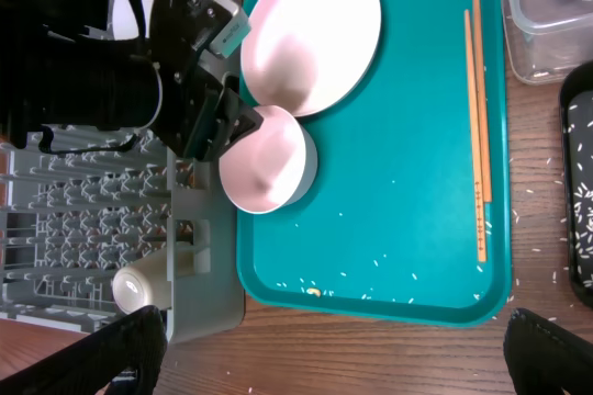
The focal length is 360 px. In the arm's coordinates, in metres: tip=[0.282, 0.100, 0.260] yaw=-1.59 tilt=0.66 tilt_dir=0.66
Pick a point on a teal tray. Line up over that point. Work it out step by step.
Teal tray: at (378, 228)
Spot straight below the gripper: (458, 251)
Offset right in the image ≈ -0.079 m
Offset up in the image ≈ 0.020 m
Image right, in the arm's axes = (cos(yaw), sin(yaw)) = (cos(-1.59), sin(-1.59)) = (-0.019, -1.000)
Image up, in the arm's axes = (-sin(yaw), cos(yaw)) = (1.000, -0.019)
Move = offset right × image right + offset up × image up = -0.079 × (-0.019, -1.000) + 0.020 × (1.000, -0.019) = (0.022, 0.079) m
New position = tip + move = (0.282, 0.100) + (0.022, 0.079) = (0.304, 0.179) m
Distance to move = √(0.022² + 0.079²) = 0.082 m
Lined up before the move (within 0.02 m)? 0.082 ≥ 0.02, so no
